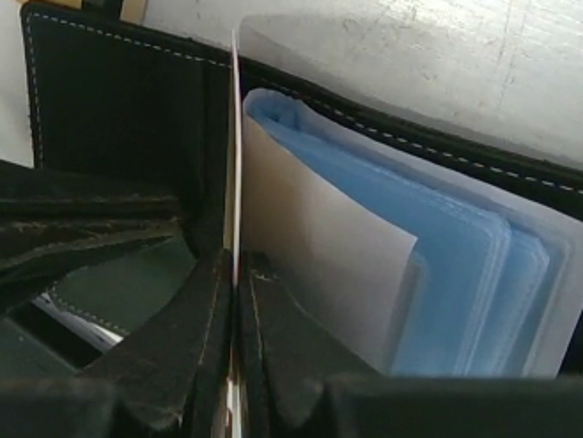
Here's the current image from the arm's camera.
- Give me the range from the camera to the spot at pixel column 544, row 172.
- 12.5 centimeters
- Give me the range from the camera to the wallet at column 119, row 100.
- 17.8 centimeters
- Give me the range from the camera to the spot at pixel column 551, row 336.
- 13.2 centimeters
- Give me the range from the camera to the spot at pixel column 562, row 279.
- 12.5 centimeters
- Give me the range from the camera to the spot at pixel column 422, row 346.
- 14.4 centimeters
- Give me the range from the camera to the spot at pixel column 346, row 132.
- 13.8 centimeters
